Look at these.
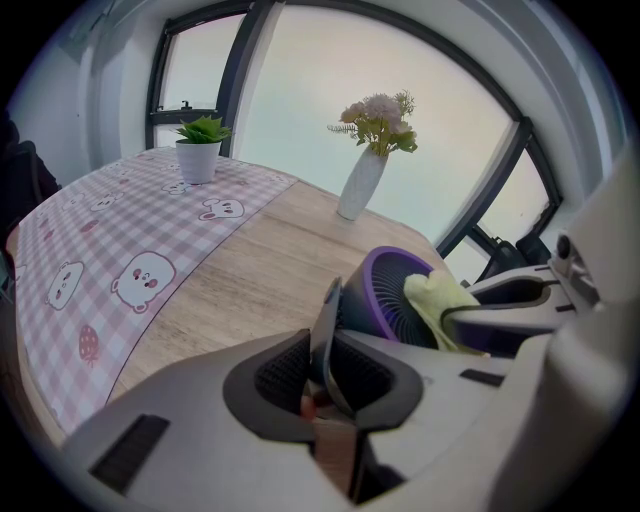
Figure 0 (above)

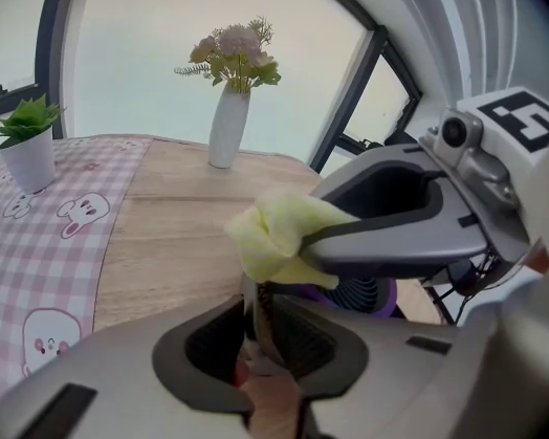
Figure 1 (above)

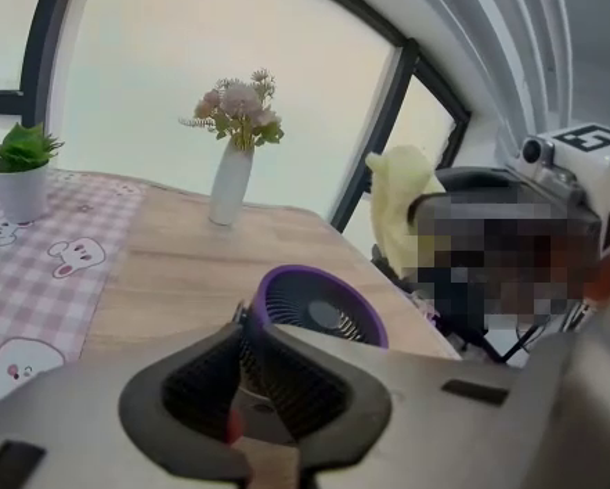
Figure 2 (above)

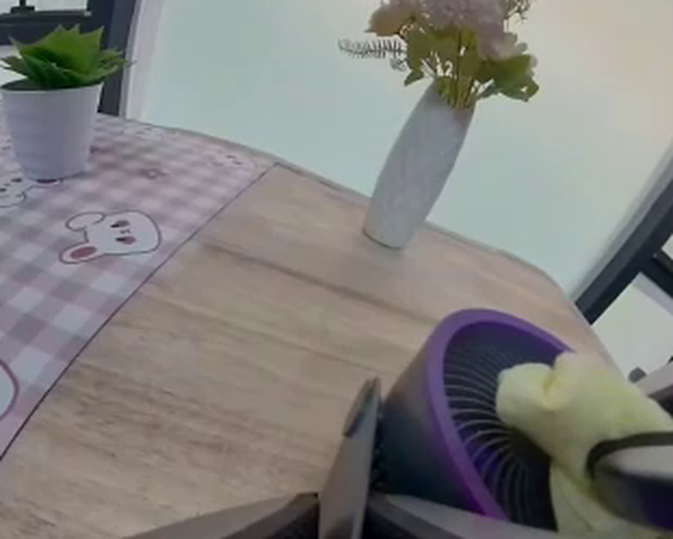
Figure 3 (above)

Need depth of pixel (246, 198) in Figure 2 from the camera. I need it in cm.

~103.7 centimetres

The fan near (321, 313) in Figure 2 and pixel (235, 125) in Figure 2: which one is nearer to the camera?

the fan near (321, 313) in Figure 2

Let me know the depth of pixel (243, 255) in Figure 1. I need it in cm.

~6.6 centimetres

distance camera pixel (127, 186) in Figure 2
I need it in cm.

~39.3 centimetres

